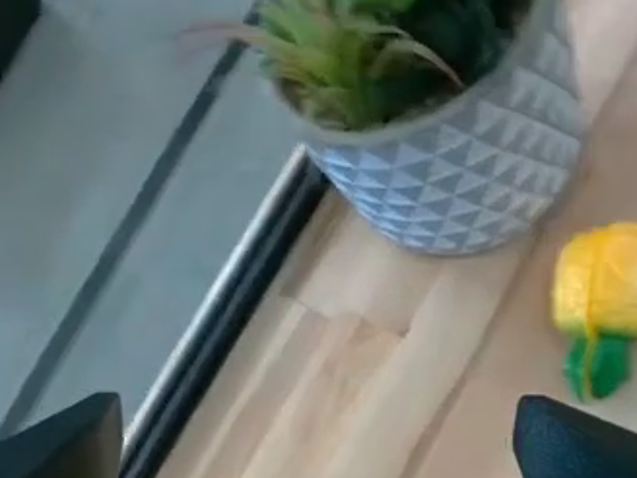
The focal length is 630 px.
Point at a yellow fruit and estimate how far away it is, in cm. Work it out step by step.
Pixel: (614, 290)
Edge pixels: (614, 222), (614, 393)
Span in pixels = 393 - 222 = 171 px
Physical span ≈ 7.6 cm
Depth = focal length * physical span / span in pixels = 630 * 7.6 / 171 = 28.0 cm
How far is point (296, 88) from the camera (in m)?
0.288
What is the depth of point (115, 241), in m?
1.785
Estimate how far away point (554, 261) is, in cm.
32.6
